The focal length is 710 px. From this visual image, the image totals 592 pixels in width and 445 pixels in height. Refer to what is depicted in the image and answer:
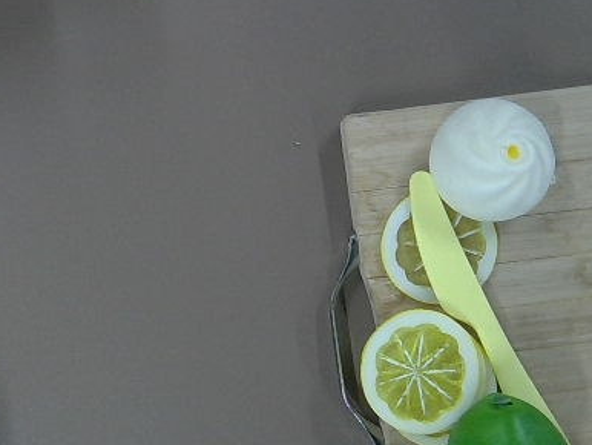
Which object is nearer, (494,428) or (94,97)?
(494,428)

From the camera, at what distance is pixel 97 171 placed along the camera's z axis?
14.80 inches

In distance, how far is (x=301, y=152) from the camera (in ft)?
1.256

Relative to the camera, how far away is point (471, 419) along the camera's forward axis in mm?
332

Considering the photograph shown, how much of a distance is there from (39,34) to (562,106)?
280 millimetres

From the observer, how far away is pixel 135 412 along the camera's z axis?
1.220 ft

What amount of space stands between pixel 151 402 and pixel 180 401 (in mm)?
15

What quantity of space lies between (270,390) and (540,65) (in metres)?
0.227

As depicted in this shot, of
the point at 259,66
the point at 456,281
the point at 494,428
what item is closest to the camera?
the point at 494,428

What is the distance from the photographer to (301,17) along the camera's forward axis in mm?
386

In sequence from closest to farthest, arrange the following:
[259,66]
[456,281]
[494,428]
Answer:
[494,428] → [456,281] → [259,66]

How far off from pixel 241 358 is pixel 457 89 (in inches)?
7.26

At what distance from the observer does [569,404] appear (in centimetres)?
37.1

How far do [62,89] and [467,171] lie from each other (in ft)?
0.704

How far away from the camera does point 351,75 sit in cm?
38.6

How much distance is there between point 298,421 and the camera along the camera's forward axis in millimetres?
377

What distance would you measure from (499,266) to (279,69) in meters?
0.154

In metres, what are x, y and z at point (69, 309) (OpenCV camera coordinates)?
(-0.119, 0.046, 0.372)

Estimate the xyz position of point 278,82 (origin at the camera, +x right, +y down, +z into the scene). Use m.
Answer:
(-0.010, -0.076, 0.384)

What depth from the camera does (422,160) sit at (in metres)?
0.370

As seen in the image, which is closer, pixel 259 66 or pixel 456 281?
pixel 456 281

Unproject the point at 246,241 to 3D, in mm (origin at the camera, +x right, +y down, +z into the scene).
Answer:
(-27, 10, 379)

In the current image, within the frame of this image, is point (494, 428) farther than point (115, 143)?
No
